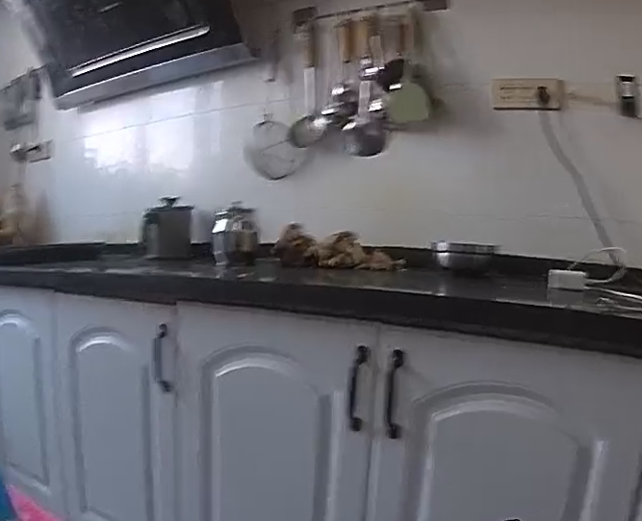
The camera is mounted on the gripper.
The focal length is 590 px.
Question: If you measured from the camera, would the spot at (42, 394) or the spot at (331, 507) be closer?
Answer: the spot at (331, 507)

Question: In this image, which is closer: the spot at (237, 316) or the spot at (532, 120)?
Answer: the spot at (237, 316)

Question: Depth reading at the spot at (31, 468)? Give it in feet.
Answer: around 4.4 feet

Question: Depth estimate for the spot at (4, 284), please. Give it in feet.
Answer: around 4.4 feet

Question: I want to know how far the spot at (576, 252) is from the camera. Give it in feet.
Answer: around 3.9 feet

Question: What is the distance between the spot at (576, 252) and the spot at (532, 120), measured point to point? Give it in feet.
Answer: around 1.0 feet

